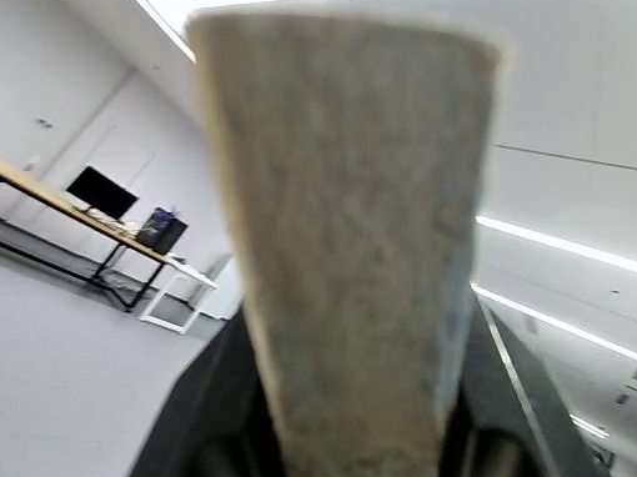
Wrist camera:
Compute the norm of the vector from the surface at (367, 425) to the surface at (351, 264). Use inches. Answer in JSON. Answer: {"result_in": 1.0}
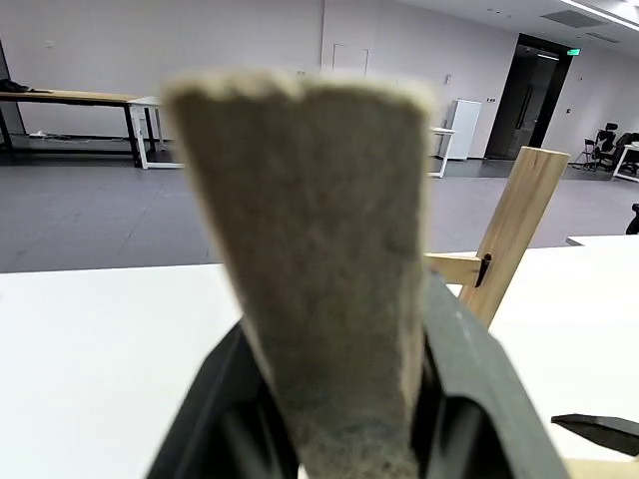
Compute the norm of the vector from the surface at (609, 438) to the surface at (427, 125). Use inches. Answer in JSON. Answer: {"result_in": 10.6}
